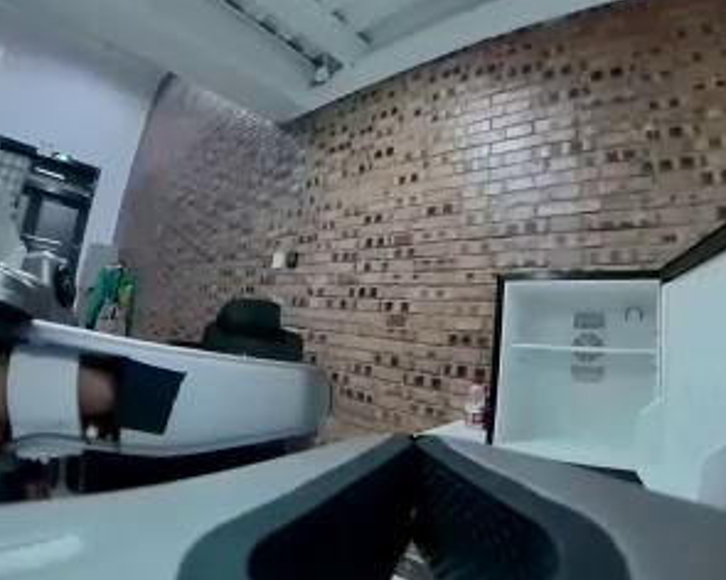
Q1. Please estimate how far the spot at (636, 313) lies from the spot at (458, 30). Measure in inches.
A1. 64.3 in.

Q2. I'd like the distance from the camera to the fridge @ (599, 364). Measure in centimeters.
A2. 85.6 cm.

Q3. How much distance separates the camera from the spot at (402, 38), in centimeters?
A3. 191.9 cm.

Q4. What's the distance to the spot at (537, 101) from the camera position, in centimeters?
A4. 126.3 cm.

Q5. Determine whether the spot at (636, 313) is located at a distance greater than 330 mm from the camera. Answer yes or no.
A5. Yes.

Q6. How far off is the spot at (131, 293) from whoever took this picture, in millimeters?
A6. 4312 mm.

